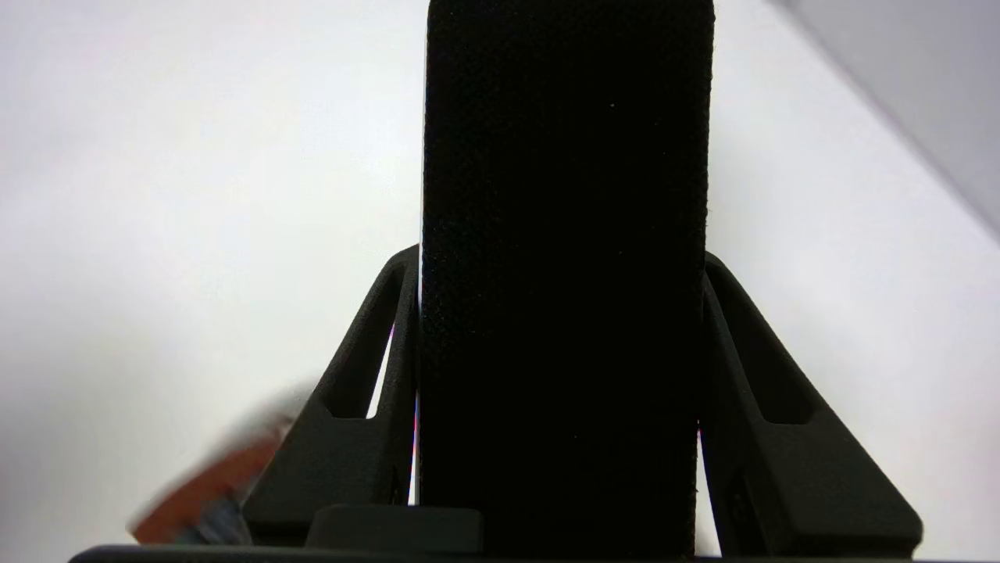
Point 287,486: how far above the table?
180 mm.
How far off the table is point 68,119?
0 mm.
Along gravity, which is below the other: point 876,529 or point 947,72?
Point 947,72.
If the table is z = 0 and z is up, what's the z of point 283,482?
179 mm.
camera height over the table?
254 mm.
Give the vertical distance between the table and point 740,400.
168 mm.
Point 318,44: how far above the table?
0 mm.
